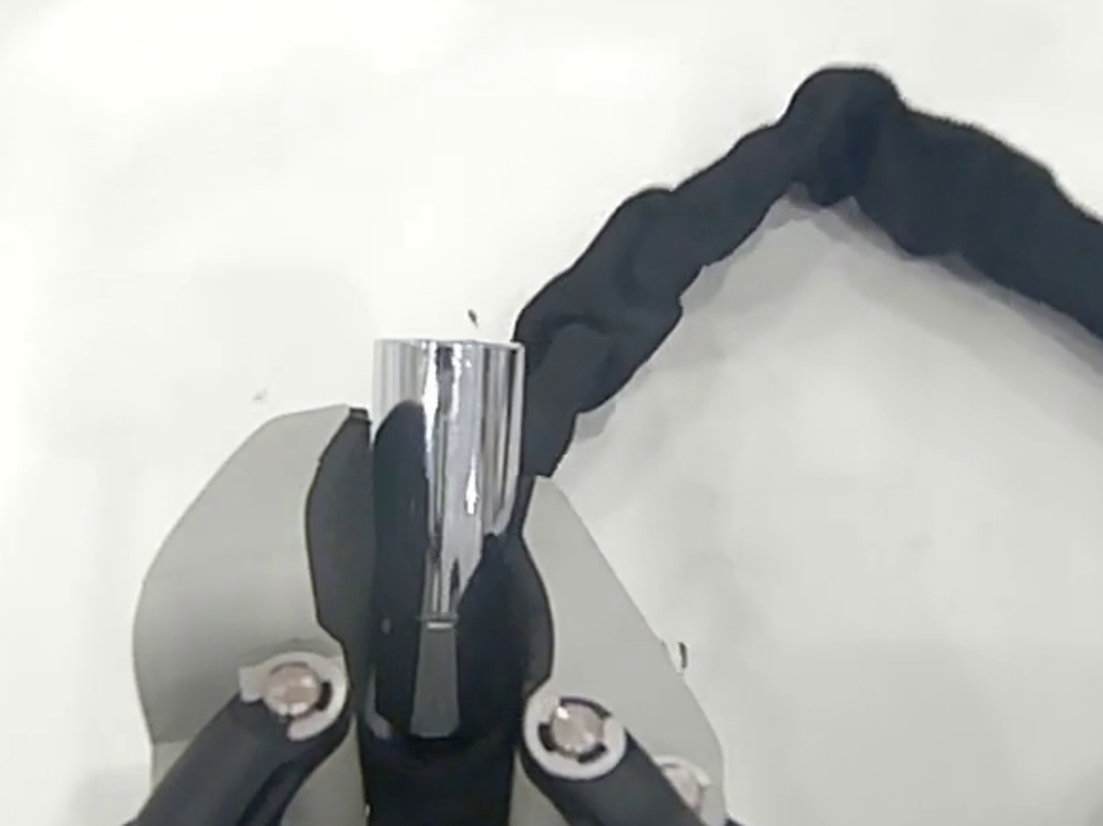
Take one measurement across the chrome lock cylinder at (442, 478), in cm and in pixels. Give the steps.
Physical size ≈ 4.9 cm
Opposite edges: (430, 738), (449, 338)
Size in the image = √((449 - 430)² + (738 - 338)²) = 400 px
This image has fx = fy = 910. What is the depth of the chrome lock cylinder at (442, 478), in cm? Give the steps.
Depth = focal length × physical size / size in the image = 910 × 4.9 / 400 = 11.1 cm
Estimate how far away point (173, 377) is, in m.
0.19
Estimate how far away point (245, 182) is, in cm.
20.6
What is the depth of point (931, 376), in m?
0.19
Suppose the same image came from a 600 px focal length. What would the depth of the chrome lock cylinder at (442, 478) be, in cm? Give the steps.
Depth = focal length × physical size / size in the image = 600 × 4.9 / 400 = 7.3 cm
